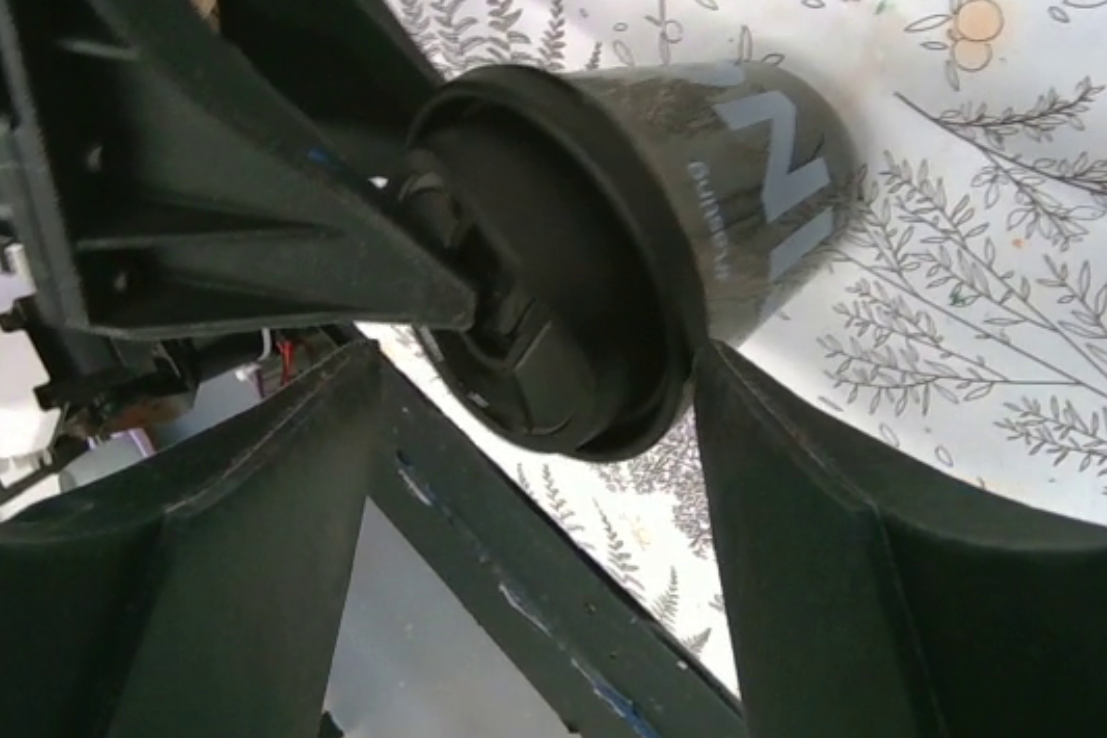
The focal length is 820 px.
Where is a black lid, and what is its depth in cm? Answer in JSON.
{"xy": [530, 183], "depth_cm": 15.0}
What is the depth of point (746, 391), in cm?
11.6
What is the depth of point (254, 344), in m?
0.508
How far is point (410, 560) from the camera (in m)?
0.513
